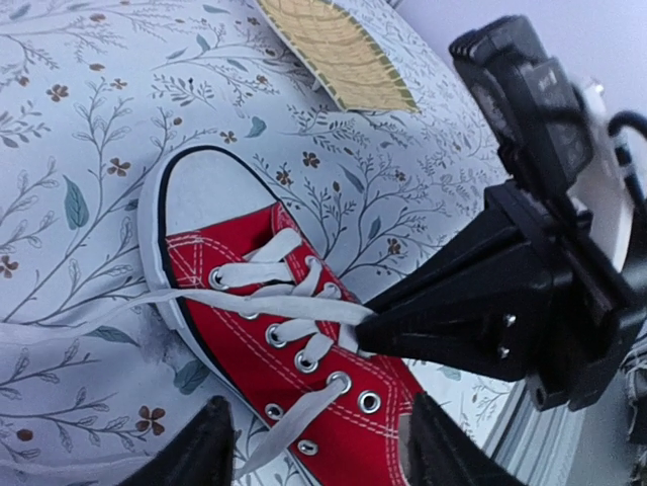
Q1. What's the z-distance of the surface at <377, 287> from the camera? Use a full sentence.
A1. The photo places the surface at <377, 287> at a depth of 245 mm.

Q2. what is distance of the surface at <136, 69> to the camera
Use a full sentence.
A2. The z-distance from the camera to the surface at <136, 69> is 214 mm.

Q3. What distance is the surface at <202, 422> from the camera at? Use a full sentence.
A3. The z-distance from the camera to the surface at <202, 422> is 72 mm.

Q4. Quick check: how far is the surface at <377, 287> from the surface at <265, 24>? Use a full sentence.
A4. Measured point to point, the surface at <377, 287> and the surface at <265, 24> are 309 mm apart.

Q5. Which object has the greater depth, the surface at <175, 37> or the surface at <265, 24>? Use a full sentence.
A5. Checking the surface at <175, 37> against the surface at <265, 24>, the farther from the camera turns out to be the surface at <265, 24>.

Q6. Any idea how far the surface at <484, 417> is from the surface at <175, 37>? Use a full sentence.
A6. The distance separating the surface at <484, 417> and the surface at <175, 37> is roughly 424 mm.

